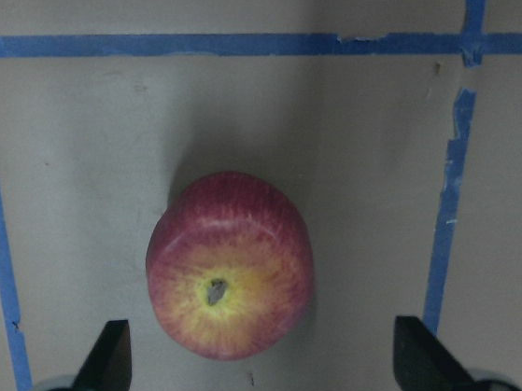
1. With the gripper opened to 20 centimeters, will the apple fit between the fingers? Yes or no?
yes
2. depth from camera for the apple
Tell me briefly.
The apple sits about 17.4 centimeters away.
